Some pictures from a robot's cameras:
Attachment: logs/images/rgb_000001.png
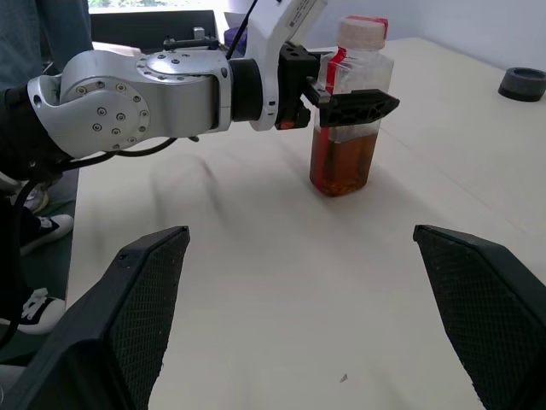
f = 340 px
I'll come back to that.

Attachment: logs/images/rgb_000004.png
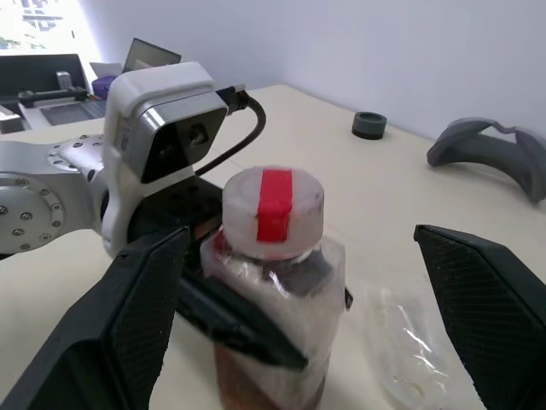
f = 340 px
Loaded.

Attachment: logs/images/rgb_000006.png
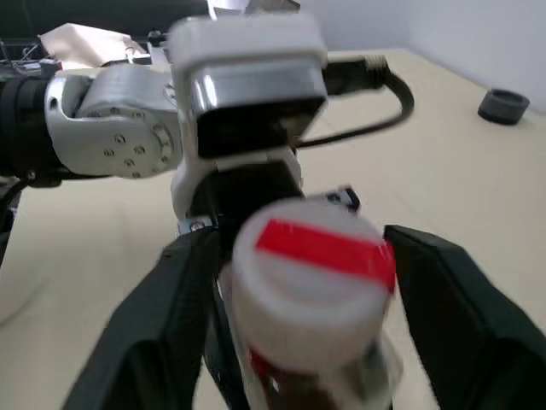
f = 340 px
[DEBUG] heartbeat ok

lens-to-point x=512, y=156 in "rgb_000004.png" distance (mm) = 482
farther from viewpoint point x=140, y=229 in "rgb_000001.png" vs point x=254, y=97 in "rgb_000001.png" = point x=140, y=229 in "rgb_000001.png"
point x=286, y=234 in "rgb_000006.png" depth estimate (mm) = 87
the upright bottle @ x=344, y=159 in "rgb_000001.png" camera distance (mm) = 319
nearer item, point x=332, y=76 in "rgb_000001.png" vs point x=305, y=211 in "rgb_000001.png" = point x=332, y=76 in "rgb_000001.png"
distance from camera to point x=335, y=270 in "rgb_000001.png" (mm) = 275
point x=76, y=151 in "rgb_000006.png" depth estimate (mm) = 189
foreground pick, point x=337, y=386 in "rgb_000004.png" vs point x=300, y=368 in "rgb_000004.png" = point x=300, y=368 in "rgb_000004.png"
